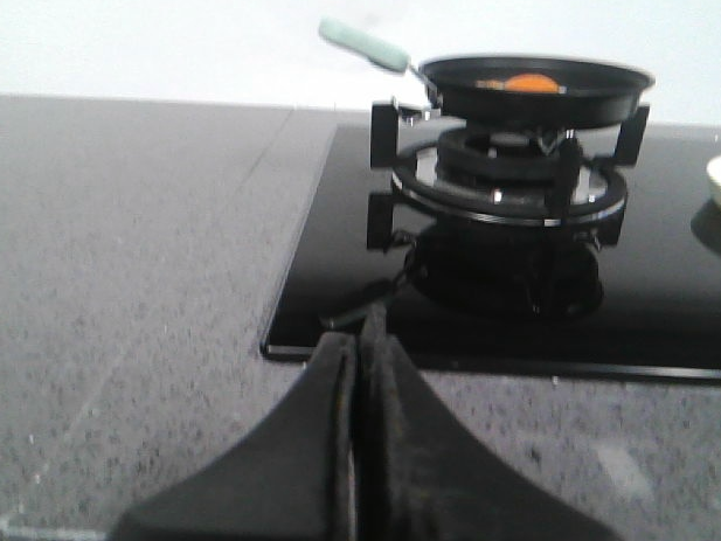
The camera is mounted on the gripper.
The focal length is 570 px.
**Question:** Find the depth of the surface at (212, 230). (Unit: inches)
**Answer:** The surface at (212, 230) sits 14.6 inches from the camera.

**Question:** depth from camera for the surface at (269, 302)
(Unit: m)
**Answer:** The camera sees the surface at (269, 302) at a depth of 0.295 meters.

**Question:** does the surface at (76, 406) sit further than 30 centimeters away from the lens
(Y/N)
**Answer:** N

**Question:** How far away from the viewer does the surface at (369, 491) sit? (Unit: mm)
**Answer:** From the lens, the surface at (369, 491) is about 88 millimeters away.

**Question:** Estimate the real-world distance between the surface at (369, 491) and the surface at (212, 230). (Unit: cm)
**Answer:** Measured point to point, the surface at (369, 491) and the surface at (212, 230) are 30.5 centimeters apart.

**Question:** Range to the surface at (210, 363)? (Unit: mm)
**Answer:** The surface at (210, 363) appears at a camera distance of 248 millimeters.

